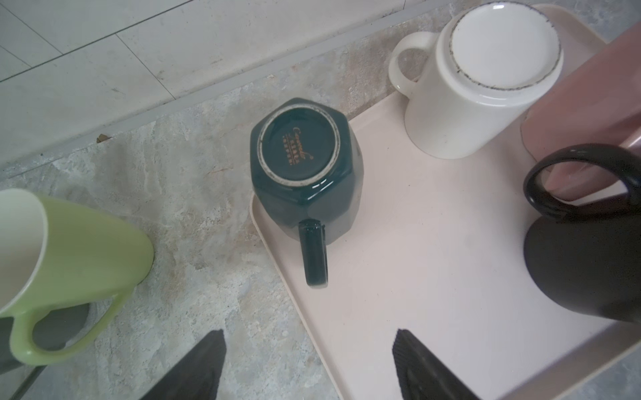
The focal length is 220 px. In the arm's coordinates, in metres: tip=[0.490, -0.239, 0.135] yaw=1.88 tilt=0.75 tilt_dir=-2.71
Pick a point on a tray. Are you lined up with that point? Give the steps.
Tray: pixel (433, 259)
Going straight down, the gripper lands at: (326, 304)
Gap right in the image ≈ 0.100 m
Gap up in the image ≈ 0.036 m
Image right, in the arm's axes = (cos(yaw), sin(yaw)) = (cos(1.88), sin(1.88)) = (-0.304, 0.953)
Image up, in the arm's axes = (-sin(yaw), cos(yaw)) = (-0.953, -0.304)
Move = gap right × image right + gap up × image up = 0.100 × (-0.304, 0.953) + 0.036 × (-0.953, -0.304) = (-0.065, 0.084) m
Goal = tip + move = (0.490, -0.239) + (-0.065, 0.084) = (0.425, -0.155) m
Length of the move = √((-0.065)² + 0.084²) = 0.106 m
Lined up (within 0.02 m)? 0.106 ≥ 0.02, so no
